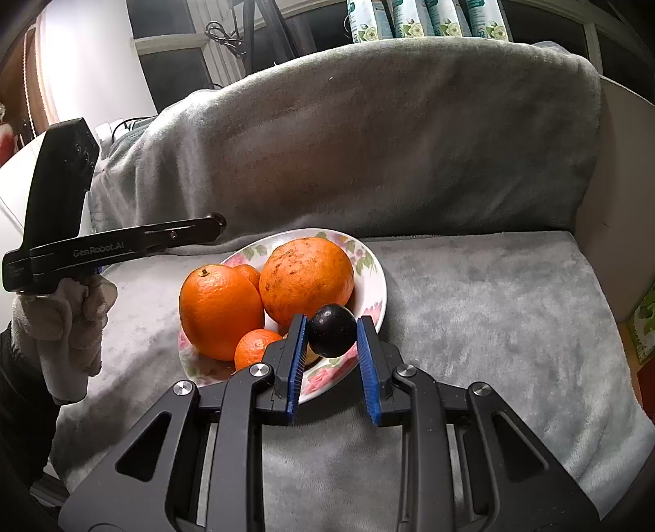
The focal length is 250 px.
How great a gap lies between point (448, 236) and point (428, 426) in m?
0.215

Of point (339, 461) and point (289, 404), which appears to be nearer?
point (289, 404)

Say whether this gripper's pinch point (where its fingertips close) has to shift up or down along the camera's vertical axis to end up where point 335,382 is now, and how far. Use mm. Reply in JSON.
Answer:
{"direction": "down", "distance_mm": 32}

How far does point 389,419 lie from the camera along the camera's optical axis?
64 millimetres

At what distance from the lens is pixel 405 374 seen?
0.075 m

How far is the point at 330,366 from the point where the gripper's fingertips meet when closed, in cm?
3.3

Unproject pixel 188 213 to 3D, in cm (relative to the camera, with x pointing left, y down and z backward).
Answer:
(20.0, -6.4, -31.6)

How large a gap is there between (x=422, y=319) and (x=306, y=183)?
0.546ft

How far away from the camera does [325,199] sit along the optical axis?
0.256 metres

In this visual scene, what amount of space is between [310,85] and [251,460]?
0.236 meters

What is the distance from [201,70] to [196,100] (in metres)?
0.861

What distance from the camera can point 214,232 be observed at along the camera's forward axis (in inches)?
7.05

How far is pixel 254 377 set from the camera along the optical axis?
2.86 inches

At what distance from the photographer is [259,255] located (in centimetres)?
25.4

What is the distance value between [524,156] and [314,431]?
27.2 centimetres

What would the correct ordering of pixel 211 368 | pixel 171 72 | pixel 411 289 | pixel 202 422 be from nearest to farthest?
pixel 202 422 < pixel 211 368 < pixel 411 289 < pixel 171 72

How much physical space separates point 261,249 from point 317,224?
0.068 metres

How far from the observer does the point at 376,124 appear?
18.8cm

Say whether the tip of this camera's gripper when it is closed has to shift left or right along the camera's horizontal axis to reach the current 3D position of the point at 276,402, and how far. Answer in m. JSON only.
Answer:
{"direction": "left", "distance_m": 0.017}

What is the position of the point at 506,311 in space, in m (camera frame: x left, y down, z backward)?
(-0.133, 0.040, -0.153)

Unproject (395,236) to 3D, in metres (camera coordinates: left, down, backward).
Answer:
(-0.070, -0.024, -0.261)

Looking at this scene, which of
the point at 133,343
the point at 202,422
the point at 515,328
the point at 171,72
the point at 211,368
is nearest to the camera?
the point at 202,422

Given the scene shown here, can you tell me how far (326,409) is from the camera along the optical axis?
0.141m

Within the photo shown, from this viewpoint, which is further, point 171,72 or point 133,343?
point 171,72

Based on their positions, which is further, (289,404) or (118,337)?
(118,337)

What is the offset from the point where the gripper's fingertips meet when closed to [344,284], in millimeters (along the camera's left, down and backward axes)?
(-9, -19, -37)

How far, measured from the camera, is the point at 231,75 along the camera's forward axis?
785 mm
